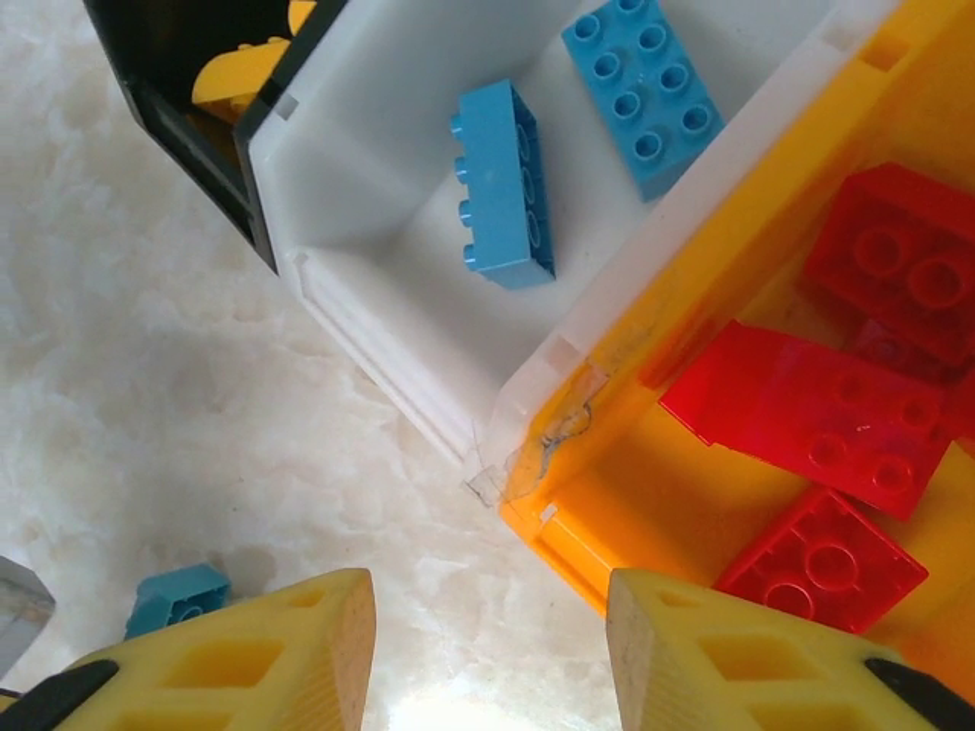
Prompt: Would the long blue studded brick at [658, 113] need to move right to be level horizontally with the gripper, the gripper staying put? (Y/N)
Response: N

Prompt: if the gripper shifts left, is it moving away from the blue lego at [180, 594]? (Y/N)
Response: N

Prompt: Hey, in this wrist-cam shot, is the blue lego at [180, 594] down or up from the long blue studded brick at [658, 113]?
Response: down

